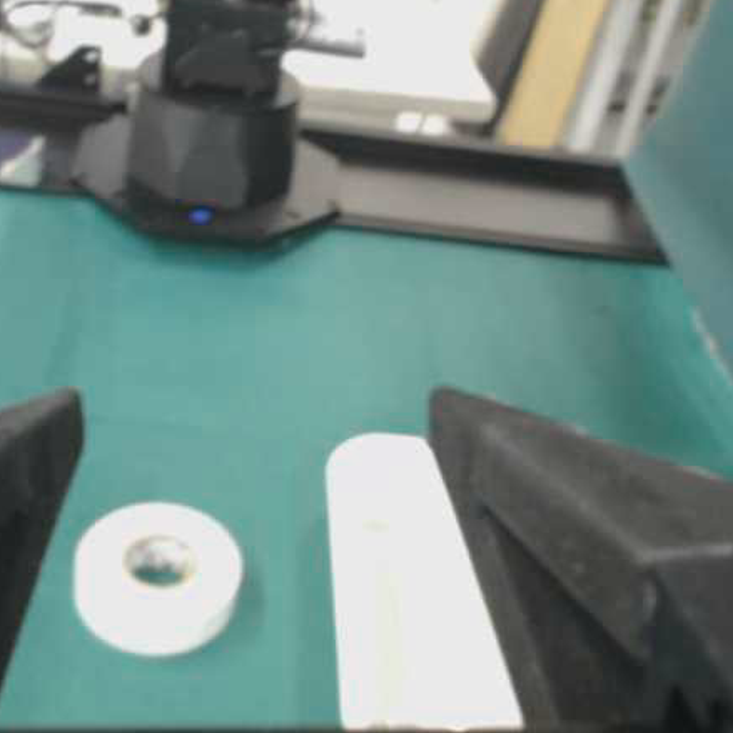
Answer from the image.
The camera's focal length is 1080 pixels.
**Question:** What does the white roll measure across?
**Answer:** 74 millimeters.

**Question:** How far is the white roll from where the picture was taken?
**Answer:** 509 millimeters.

